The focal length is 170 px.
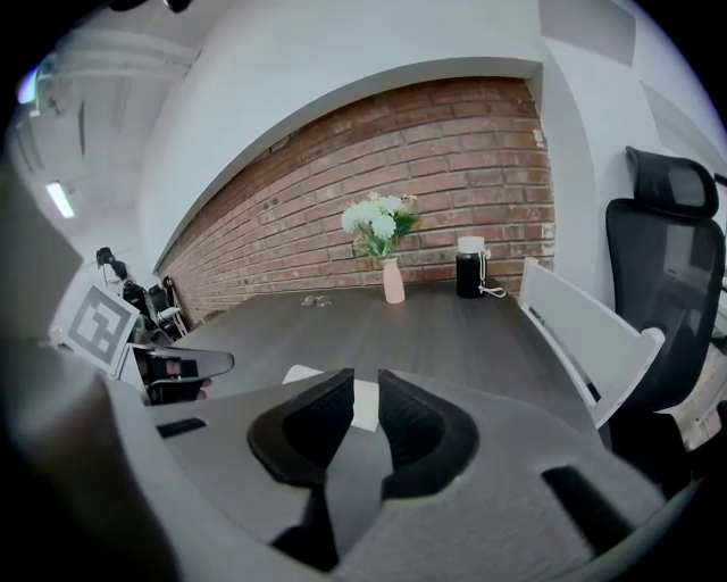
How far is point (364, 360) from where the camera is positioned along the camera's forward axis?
0.30 m

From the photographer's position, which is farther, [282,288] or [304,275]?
[282,288]

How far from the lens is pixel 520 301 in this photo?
14.37 inches

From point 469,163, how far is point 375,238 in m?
0.39

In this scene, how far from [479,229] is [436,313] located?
319mm

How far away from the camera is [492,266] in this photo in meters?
0.49

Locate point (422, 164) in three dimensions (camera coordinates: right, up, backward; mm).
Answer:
(180, 382, -457)

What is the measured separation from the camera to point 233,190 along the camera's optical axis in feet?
2.45

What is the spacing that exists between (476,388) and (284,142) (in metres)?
0.97

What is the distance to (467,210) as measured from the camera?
0.46 m

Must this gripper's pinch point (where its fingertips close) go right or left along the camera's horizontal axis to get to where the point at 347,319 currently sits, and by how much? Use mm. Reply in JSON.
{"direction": "left", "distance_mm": 41}

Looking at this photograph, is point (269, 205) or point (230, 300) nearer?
point (269, 205)

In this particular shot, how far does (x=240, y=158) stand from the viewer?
539 mm

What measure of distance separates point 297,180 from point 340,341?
649mm

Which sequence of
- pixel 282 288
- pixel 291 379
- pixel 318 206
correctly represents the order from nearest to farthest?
pixel 291 379 → pixel 318 206 → pixel 282 288

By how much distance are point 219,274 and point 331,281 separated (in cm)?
102.4

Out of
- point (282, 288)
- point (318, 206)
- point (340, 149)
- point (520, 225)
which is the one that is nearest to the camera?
point (520, 225)

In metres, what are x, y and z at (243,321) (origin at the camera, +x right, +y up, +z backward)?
(-0.481, -0.138, -0.595)

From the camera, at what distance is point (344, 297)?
622 millimetres

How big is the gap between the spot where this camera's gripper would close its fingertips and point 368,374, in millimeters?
186

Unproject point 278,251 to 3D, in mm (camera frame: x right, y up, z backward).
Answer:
(-419, 169, -781)

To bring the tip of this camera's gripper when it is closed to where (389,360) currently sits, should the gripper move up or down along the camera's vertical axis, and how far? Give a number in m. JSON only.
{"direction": "down", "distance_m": 0.078}

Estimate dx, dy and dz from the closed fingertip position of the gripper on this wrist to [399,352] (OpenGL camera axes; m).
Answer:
(0.071, -0.069, -0.193)

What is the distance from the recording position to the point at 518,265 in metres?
0.46

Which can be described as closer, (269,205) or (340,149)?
(340,149)

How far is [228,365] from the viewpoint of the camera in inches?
13.29

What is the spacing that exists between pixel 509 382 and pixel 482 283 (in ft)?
0.87
